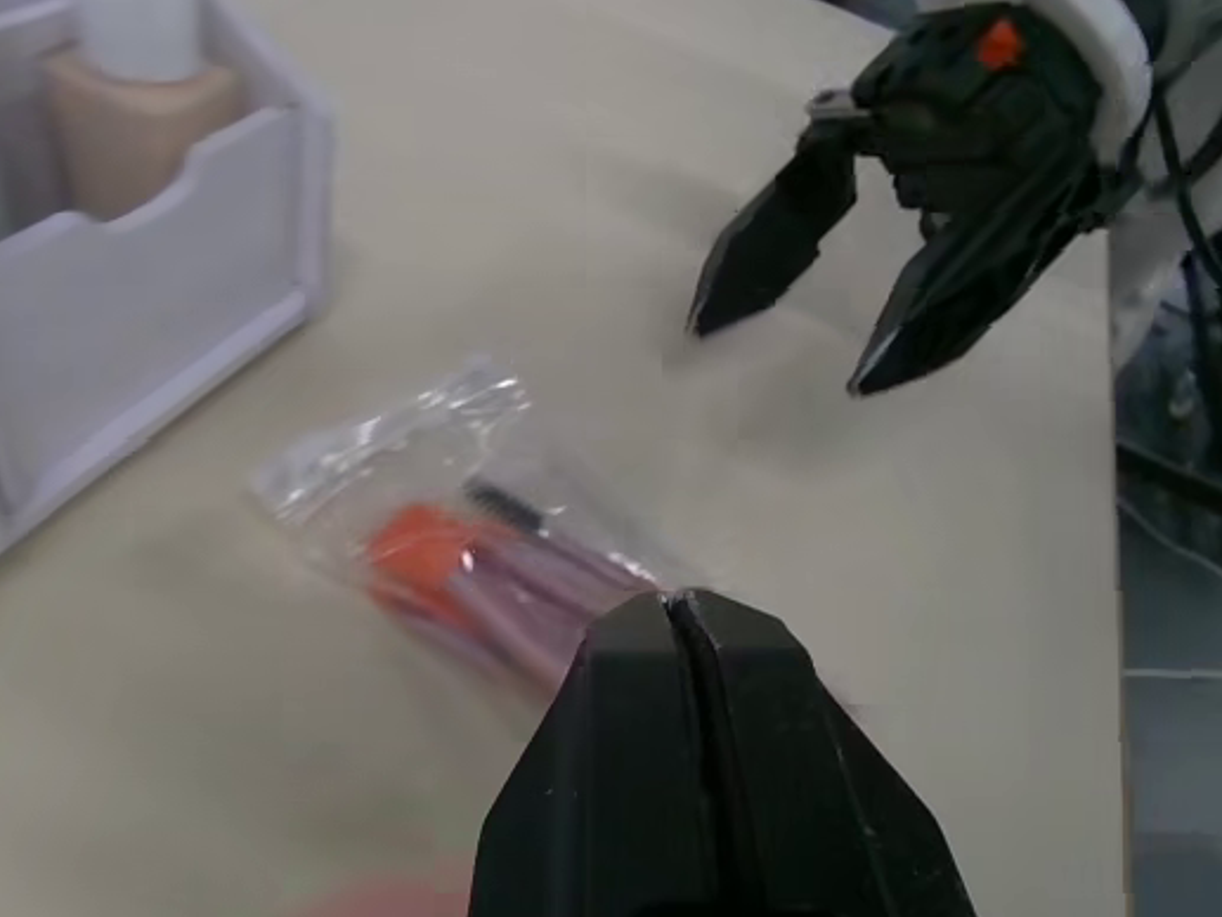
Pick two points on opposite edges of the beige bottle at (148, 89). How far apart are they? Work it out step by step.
Actual size ≈ 4.4 cm
Endpoints: (53, 113), (228, 71)
Size in pixels = sqrt((228 - 53)^2 + (113 - 71)^2) = 180 px
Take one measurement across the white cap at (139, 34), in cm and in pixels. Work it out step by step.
Actual size ≈ 2.5 cm
Endpoints: (81, 34), (199, 34)
Size in pixels = 199 - 81 = 118 px
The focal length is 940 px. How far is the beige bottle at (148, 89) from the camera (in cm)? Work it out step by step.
Depth = focal length * actual size / size in pixels = 940 * 4.4 / 180 = 23.0 cm
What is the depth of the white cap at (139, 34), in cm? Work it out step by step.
Depth = focal length * actual size / size in pixels = 940 * 2.5 / 118 = 19.9 cm
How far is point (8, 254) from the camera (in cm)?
17.7
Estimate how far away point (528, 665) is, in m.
0.23
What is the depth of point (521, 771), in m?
0.07
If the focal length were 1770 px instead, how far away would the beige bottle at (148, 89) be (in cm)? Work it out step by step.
Depth = focal length * actual size / size in pixels = 1770 * 4.4 / 180 = 43.3 cm
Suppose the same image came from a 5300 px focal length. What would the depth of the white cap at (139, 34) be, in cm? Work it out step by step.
Depth = focal length * actual size / size in pixels = 5300 * 2.5 / 118 = 112.3 cm
